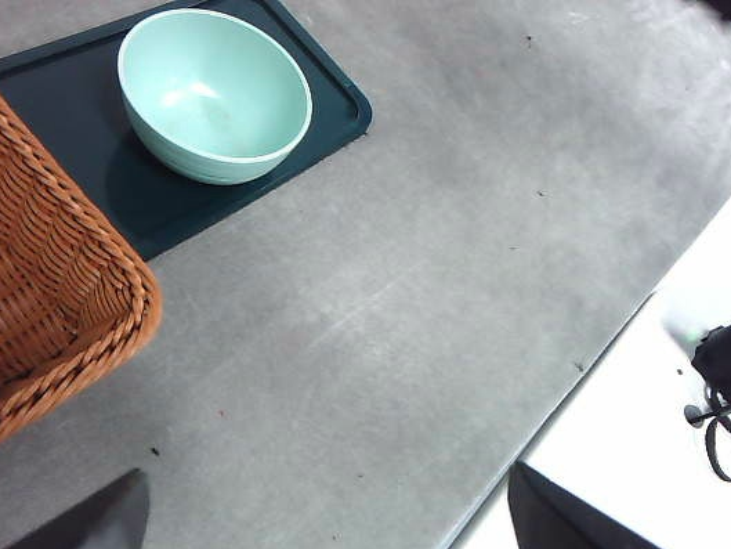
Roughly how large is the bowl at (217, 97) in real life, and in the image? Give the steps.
Physical span ≈ 12.0 cm
Edges: (133, 28), (285, 158)
Apparent span = √((285 - 133)² + (158 - 28)²) = 200 px
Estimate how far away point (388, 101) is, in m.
0.53
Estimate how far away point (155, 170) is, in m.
0.42
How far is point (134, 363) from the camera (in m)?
0.36
